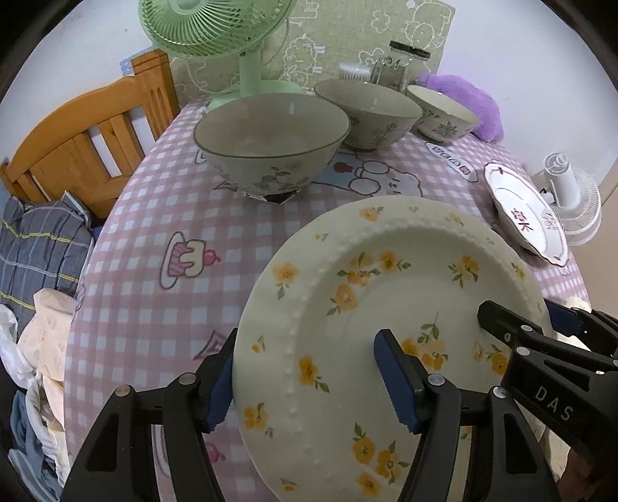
The surface at (320, 214): more than 400 mm from the lens or not?
no
the surface at (352, 316) or the surface at (237, 119) nearer to camera
Use a full sentence.
In the depth comparison of the surface at (352, 316) and the surface at (237, 119), the closer one is the surface at (352, 316).
What's the length of the vector from the surface at (237, 119) to the surface at (352, 316)? (Unit: mm) Use a full sentence.
Taking depth into account, the surface at (237, 119) and the surface at (352, 316) are 200 mm apart.
